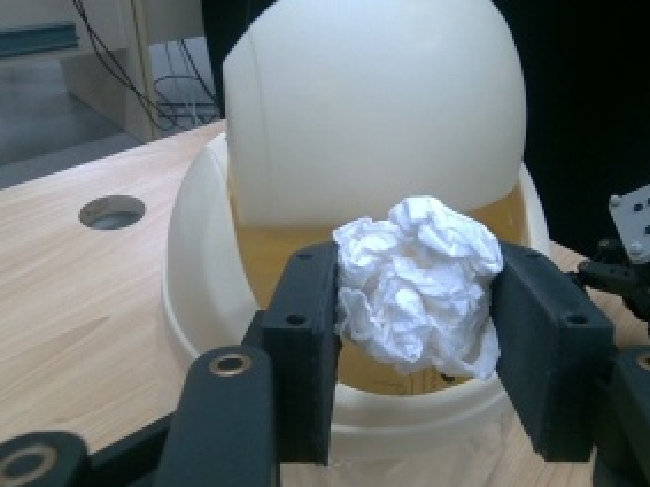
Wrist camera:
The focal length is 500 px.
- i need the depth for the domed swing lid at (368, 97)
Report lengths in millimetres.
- 122 millimetres
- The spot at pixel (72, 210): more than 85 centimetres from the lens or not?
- no
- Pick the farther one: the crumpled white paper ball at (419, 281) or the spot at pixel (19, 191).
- the spot at pixel (19, 191)
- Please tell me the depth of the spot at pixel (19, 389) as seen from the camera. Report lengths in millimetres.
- 284 millimetres
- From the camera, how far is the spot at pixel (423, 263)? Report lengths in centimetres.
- 9.5 centimetres
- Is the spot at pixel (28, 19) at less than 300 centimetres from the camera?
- yes
